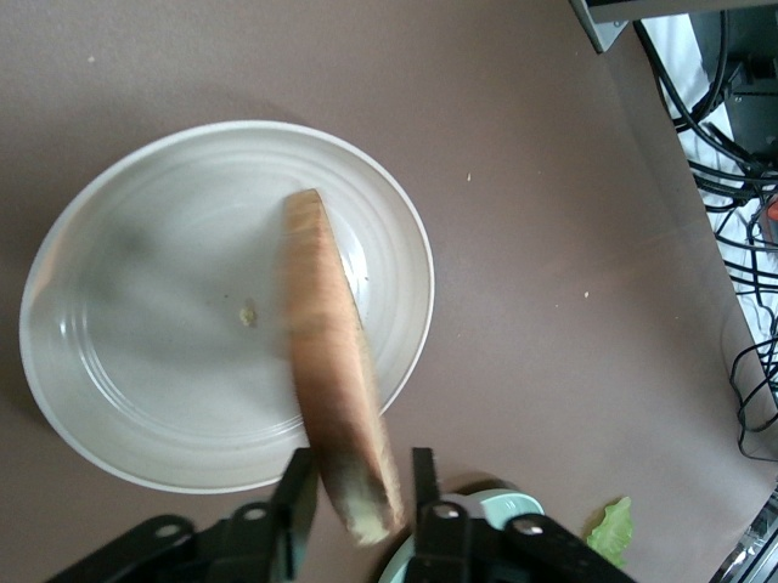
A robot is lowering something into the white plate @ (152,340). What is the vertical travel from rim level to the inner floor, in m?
About 0.015 m
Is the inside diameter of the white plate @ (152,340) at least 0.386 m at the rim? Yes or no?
No
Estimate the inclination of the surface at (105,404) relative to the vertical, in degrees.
About 60 degrees
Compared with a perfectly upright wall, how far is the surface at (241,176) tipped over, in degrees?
About 78 degrees
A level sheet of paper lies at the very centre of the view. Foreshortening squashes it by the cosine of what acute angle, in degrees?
About 37 degrees
